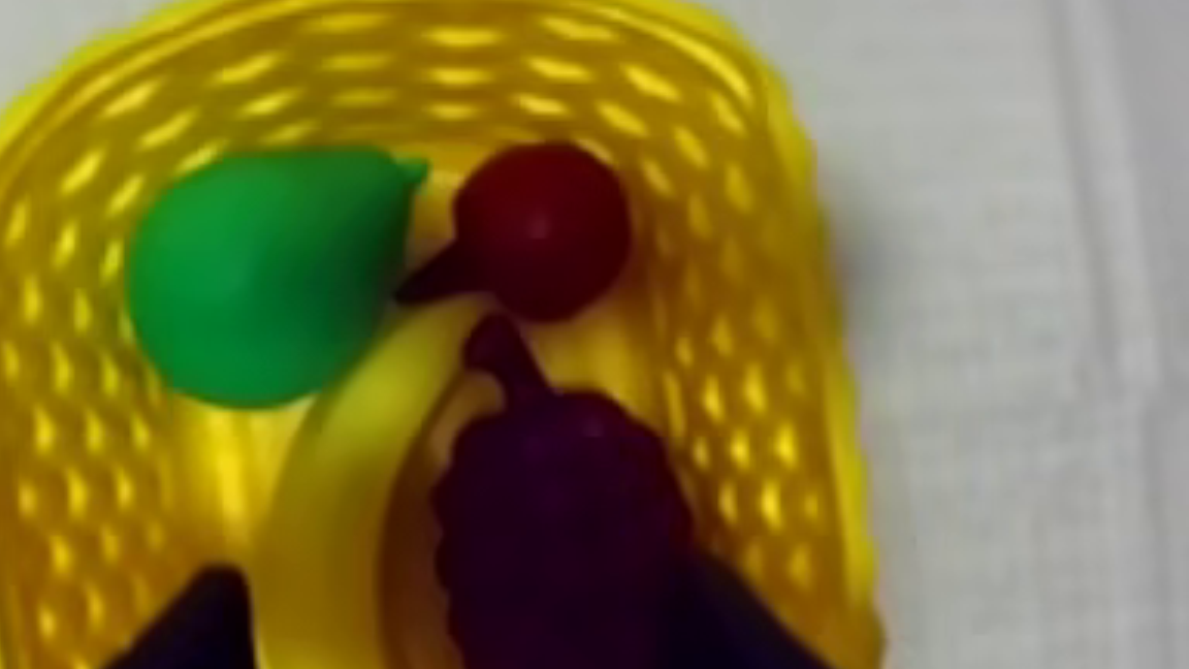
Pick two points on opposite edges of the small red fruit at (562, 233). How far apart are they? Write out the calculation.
Real size ≈ 4.4 cm
Opposite edges: (454, 218), (626, 242)
Size in pixels = √((626 − 454)² + (242 − 218)²) = 174 px
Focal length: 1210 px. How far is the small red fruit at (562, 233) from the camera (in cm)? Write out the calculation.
Distance = focal length × real size ÷ size in pixels = 1210 × 4.4 ÷ 174 = 30.6 cm
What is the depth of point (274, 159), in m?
0.29
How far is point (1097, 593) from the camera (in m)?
0.33
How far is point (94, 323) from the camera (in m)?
0.28
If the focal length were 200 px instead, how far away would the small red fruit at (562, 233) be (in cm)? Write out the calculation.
Distance = focal length × real size ÷ size in pixels = 200 × 4.4 ÷ 174 = 5.1 cm
